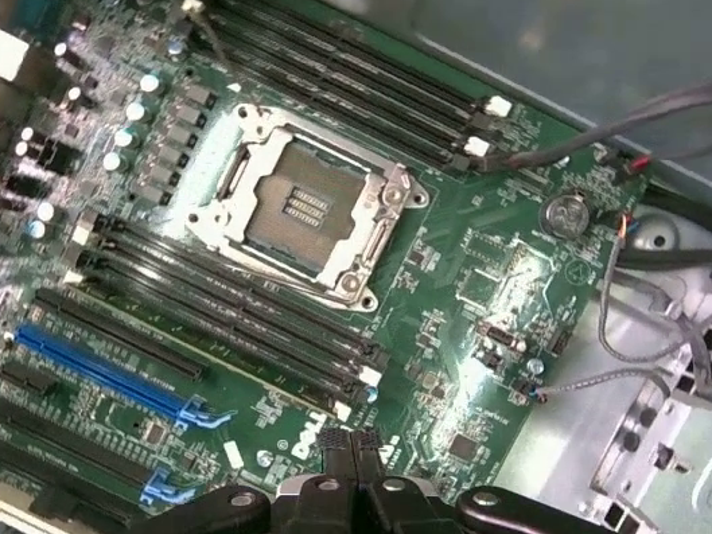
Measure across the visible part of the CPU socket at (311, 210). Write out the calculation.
True size: about 8.5 cm
Edge pixels: (225, 171), (385, 245)
Apparent size = sqrt((385 - 225)^2 + (245 - 171)^2) = 176 px
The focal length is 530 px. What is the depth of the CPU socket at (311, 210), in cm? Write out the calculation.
Depth = focal length * true size / apparent size = 530 * 8.5 / 176 = 25.6 cm
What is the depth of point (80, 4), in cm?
25.8
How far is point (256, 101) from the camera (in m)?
0.258
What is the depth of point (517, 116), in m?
0.256
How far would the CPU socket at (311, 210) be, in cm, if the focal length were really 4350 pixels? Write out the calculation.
Depth = focal length * true size / apparent size = 4350 * 8.5 / 176 = 210.1 cm
